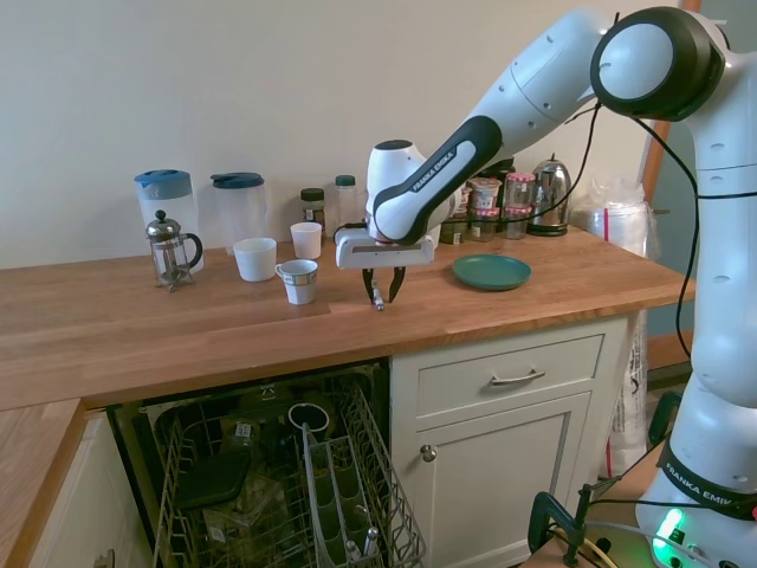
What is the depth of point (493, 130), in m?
0.623
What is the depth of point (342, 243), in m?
0.905
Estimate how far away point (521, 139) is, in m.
0.636
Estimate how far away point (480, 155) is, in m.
0.638
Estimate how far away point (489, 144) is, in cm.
62.9
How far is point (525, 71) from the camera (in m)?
0.593
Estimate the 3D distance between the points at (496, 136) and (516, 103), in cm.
4.7
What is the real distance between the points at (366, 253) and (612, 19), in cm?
54.2
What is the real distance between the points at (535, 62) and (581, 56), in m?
0.054
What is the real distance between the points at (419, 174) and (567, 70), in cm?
23.0
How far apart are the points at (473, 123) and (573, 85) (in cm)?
12.6
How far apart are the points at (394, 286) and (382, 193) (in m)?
0.293
